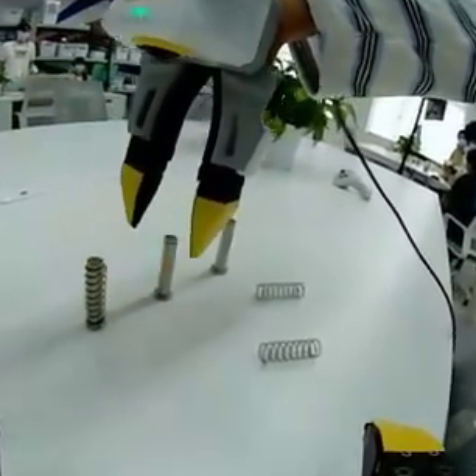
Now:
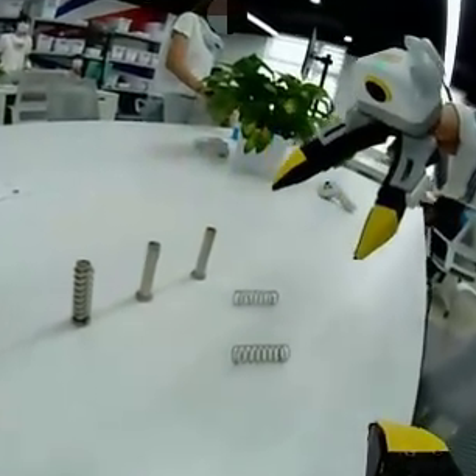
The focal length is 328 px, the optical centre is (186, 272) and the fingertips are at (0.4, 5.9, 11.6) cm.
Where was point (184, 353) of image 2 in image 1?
[207, 354]
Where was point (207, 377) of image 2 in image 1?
[229, 377]
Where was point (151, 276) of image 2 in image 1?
[169, 272]
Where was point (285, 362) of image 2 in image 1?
[316, 359]
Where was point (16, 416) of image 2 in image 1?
[24, 421]
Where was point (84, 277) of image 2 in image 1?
[97, 276]
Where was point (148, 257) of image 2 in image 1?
[165, 252]
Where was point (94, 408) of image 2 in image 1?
[110, 416]
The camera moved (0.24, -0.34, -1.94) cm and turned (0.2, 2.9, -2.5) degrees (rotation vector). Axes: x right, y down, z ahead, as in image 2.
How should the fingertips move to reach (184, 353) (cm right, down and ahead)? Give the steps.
Same point in image 1: (207, 354)
Lens distortion: small
Without the rotation = (207, 354) rotated by (-0.2, -2.9, 2.5) degrees = (187, 356)
Shift in x = 187 - 184 = 3 px, too small to triangulate
Depth: about 26.2 cm
Right of the camera = (x - centre x) * depth / focal length = (184 - 186) * 26.2 / 328 = -0.2 cm
Down from the camera = (y - centre y) * depth / focal length = (353 - 272) * 26.2 / 328 = 6.5 cm
Offset = (right, down, depth) - fingertips = (-0.2, 6.5, 26.2) - (0.4, 5.9, 11.6) = (-0.6, 0.6, 14.6) cm
If I closed now, would that point be between the fingertips? no
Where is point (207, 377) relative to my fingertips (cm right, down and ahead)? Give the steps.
Same point in image 1: (229, 377)
Lens distortion: small
Without the rotation = (229, 377) rotated by (-0.2, -2.9, 2.5) degrees = (208, 379)
Shift in y = 379 - 377 = 2 px, too small to triangulate
Depth: about 24.6 cm
Right of the camera: about 1.6 cm
Down from the camera: about 8.1 cm
Offset = (right, down, depth) - fingertips = (1.6, 8.1, 24.6) - (0.4, 5.9, 11.6) = (1.2, 2.2, 13.0) cm
If I closed now, would that point be between the fingertips? no
